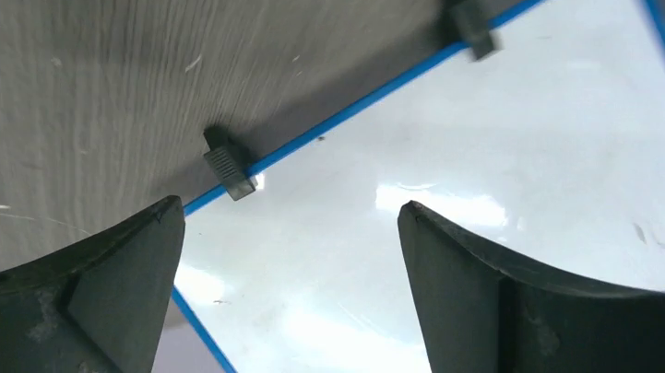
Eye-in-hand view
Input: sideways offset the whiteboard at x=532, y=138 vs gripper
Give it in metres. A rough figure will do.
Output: right by 0.13 metres
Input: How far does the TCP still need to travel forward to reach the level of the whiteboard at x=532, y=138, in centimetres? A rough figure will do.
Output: approximately 7 centimetres
